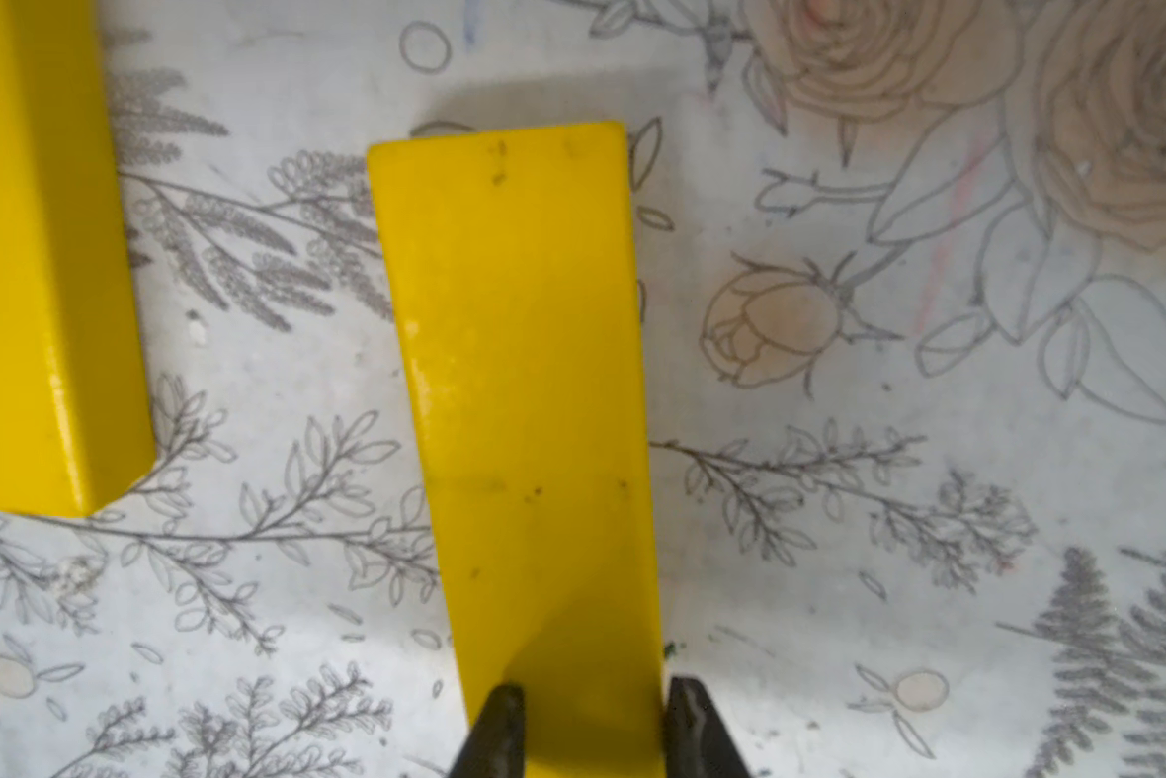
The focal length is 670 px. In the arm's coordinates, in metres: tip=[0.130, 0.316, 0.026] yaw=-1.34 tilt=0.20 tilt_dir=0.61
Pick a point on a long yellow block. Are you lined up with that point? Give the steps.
Long yellow block: pixel (535, 616)
Spot straight below the gripper: (598, 717)
Error right in the picture ≈ -0.008 m
Error up in the picture ≈ 0.017 m
Picture right, in the arm's axes = (cos(yaw), sin(yaw)) = (cos(-1.34), sin(-1.34)) = (0.229, -0.973)
Picture up, in the arm's axes = (-sin(yaw), cos(yaw)) = (0.973, 0.229)
Move = error right * picture right + error up * picture up = -0.008 * (0.229, -0.973) + 0.017 * (0.973, 0.229) = (0.015, 0.012) m
New position = tip + move = (0.130, 0.316) + (0.015, 0.012) = (0.145, 0.328) m
Distance to move = sqrt(0.015^2 + 0.012^2) = 0.019 m
Lined up (within 0.02 m)? 0.019 < 0.02, so yes
